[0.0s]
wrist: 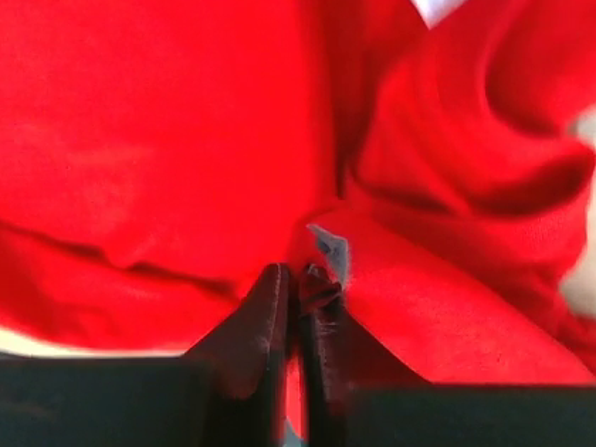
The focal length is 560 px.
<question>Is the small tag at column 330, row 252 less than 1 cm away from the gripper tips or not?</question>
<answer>no</answer>
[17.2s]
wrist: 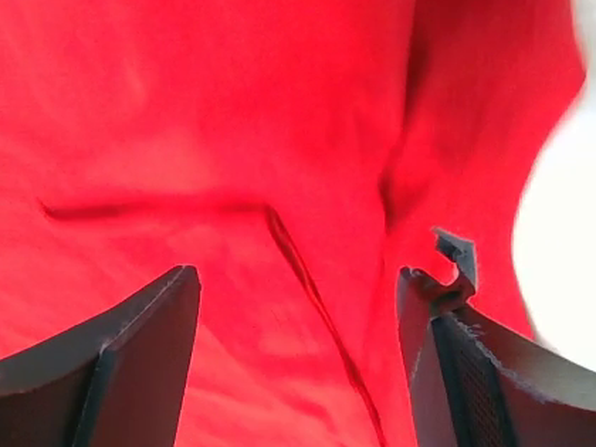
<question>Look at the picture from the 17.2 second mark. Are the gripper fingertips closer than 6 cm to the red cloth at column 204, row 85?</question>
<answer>no</answer>
